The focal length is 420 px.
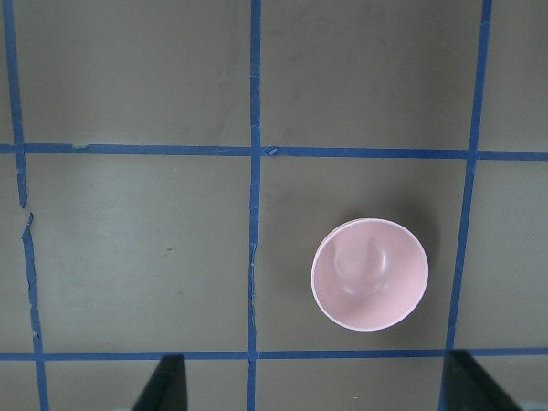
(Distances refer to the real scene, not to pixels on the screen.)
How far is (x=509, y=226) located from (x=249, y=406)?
367 millimetres

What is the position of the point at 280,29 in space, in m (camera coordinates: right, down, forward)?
(0.007, -0.176, 0.426)

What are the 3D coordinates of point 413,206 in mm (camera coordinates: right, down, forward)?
(154, 2, 467)

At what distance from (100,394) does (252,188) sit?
0.990 ft

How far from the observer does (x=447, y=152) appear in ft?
1.495

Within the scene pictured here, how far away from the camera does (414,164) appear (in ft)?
1.500

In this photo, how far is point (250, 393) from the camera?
0.502 meters

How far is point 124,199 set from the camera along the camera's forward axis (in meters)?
0.452

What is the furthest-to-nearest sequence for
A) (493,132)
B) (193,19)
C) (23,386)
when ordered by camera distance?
(23,386), (493,132), (193,19)

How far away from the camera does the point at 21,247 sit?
1.503ft

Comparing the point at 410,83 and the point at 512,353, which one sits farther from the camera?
the point at 512,353

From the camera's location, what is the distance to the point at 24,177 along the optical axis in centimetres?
44.5

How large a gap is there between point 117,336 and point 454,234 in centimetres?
39.8

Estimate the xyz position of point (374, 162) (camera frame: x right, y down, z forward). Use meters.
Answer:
(0.108, -0.047, 0.455)

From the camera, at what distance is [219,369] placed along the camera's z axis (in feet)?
1.621

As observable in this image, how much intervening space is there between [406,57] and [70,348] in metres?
0.486

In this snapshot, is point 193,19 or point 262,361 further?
point 262,361

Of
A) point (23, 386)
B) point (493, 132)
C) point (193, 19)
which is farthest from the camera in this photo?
point (23, 386)

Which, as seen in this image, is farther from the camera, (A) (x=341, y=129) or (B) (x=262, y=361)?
(B) (x=262, y=361)

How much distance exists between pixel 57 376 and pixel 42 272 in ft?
0.416

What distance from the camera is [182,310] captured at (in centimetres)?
47.9

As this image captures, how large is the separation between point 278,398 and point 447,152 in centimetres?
34.4

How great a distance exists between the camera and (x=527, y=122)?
0.452 metres
